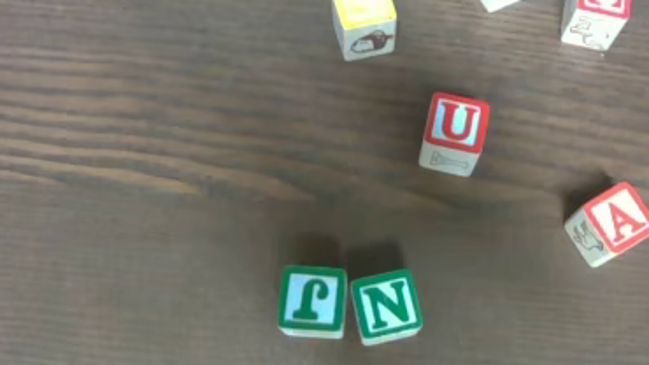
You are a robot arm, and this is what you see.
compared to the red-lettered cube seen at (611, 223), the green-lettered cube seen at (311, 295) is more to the left in this shot.
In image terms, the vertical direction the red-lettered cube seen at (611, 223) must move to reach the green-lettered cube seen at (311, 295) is down.
